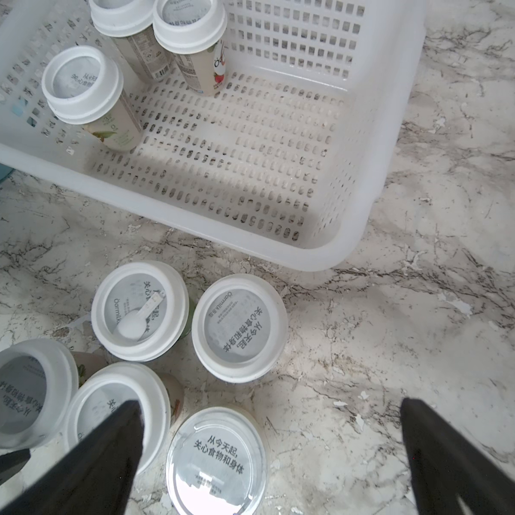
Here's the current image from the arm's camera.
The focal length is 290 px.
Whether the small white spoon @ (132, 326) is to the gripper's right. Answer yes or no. no
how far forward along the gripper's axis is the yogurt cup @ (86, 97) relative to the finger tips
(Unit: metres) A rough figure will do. Something like 0.22 metres.
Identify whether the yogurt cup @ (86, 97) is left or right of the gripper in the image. From what I can see, left.
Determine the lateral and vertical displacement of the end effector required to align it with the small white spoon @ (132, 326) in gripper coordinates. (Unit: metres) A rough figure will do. Move the gripper 0.10 metres to the left and 0.05 metres down.
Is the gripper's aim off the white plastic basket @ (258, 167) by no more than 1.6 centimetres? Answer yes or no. no
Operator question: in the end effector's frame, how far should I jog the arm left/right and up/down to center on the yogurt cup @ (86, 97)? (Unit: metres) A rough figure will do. The alignment correction needed for the yogurt cup @ (86, 97) in the tool frame is 0.16 metres to the left and 0.09 metres up.
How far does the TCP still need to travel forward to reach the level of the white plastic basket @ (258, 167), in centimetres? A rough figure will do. About 26 centimetres.
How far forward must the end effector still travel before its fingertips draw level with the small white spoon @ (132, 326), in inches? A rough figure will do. 4 inches or so.
